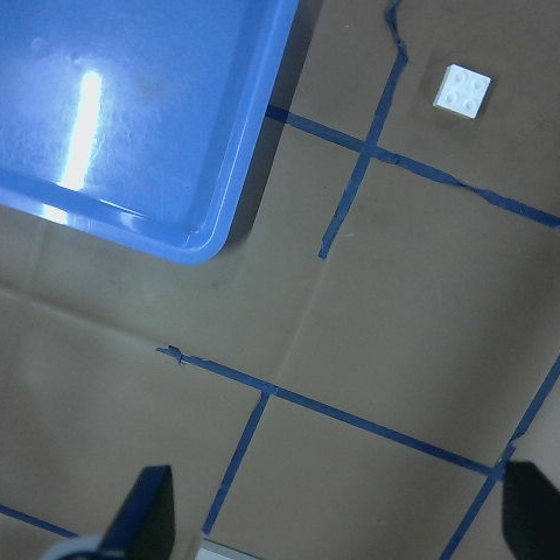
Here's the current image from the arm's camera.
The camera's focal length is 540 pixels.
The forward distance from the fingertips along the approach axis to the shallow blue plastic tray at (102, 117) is 31.7 centimetres.
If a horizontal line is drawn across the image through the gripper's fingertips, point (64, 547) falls below it.
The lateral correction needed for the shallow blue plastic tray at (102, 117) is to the left.
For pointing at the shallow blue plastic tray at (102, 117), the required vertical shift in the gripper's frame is up.
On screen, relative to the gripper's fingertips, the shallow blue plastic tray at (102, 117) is higher.
